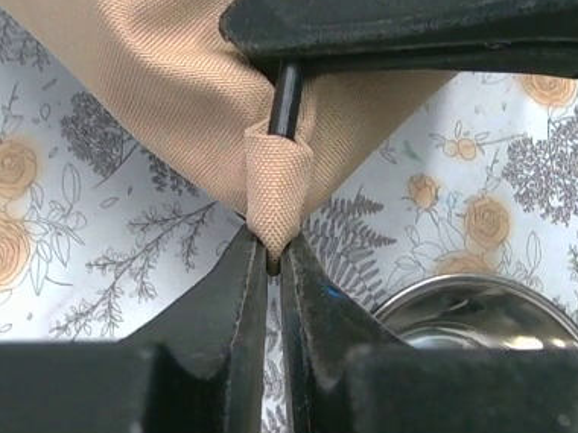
> How far does the thin black rod at pixel [286, 96] lie from the point of view of this shot? Use millimetres. Answer in a sentence.
Its depth is about 135 millimetres.
> My fingers vs the steel bowl at pixel [475, 315]: how far apart, left to right? Use millimetres. Tell me briefly.
95 millimetres right.
> Which way is the thin black rod at pixel [286, 96] from the fingertips, left or right, and how far? Use millimetres. Tell me briefly.
Probably 3 millimetres right.
> Looking down the gripper's axis, how far ahead of the tips is the steel bowl at pixel [475, 315]? Use millimetres. Tell me briefly.
About 49 millimetres along the axis.
